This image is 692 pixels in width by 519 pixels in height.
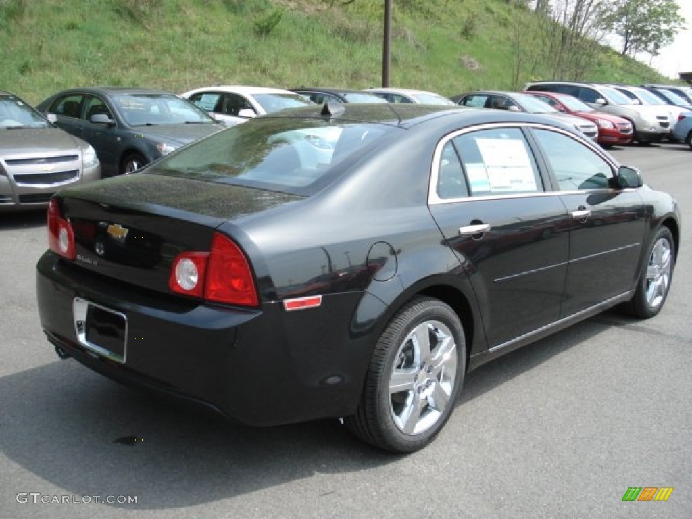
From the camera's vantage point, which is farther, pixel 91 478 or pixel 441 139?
pixel 441 139

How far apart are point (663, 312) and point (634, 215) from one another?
4.19ft

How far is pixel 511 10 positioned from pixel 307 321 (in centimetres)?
4522

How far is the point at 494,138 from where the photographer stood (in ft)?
13.3

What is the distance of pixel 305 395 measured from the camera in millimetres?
2967

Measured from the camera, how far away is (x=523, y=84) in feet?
116

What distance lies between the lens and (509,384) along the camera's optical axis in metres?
4.27

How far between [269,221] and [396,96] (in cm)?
1379

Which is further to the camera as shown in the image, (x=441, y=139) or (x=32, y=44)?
(x=32, y=44)

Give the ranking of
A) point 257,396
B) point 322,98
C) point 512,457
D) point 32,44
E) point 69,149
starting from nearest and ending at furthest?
point 257,396
point 512,457
point 69,149
point 322,98
point 32,44

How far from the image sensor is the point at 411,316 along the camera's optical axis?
3268mm

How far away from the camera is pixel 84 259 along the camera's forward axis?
3348mm

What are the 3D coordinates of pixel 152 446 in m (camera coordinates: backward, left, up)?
(-3.34, 0.89, -0.86)

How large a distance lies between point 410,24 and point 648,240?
108 feet

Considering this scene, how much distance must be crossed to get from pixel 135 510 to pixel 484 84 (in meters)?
32.4

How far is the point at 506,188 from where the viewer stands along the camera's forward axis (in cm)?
399

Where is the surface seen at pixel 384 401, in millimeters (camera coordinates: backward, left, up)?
(-3209, -172, -625)

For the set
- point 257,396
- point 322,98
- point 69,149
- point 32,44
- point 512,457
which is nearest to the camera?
point 257,396

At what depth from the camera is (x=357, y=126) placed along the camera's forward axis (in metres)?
3.83

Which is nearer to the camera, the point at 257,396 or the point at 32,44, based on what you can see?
the point at 257,396

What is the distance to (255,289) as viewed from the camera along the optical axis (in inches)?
110

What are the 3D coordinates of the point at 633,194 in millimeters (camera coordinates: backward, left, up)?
(-5020, -1986, 450)

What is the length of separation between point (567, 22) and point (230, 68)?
17248mm
